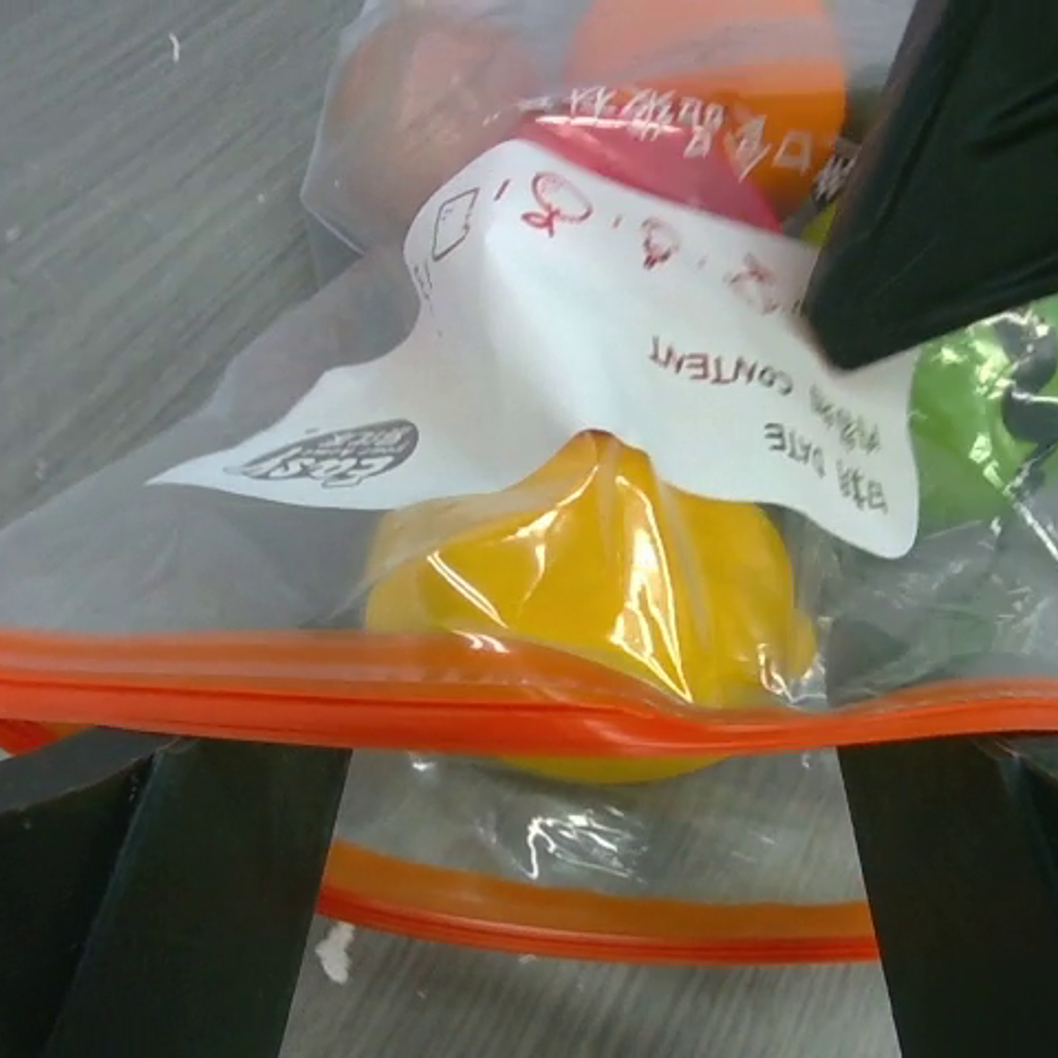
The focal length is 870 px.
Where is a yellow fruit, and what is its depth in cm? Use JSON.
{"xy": [594, 560], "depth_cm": 10.2}
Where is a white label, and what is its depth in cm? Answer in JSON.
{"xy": [589, 303], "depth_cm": 11.6}
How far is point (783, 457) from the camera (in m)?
0.116
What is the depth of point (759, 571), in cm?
11.2
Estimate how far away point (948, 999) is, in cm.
9.8
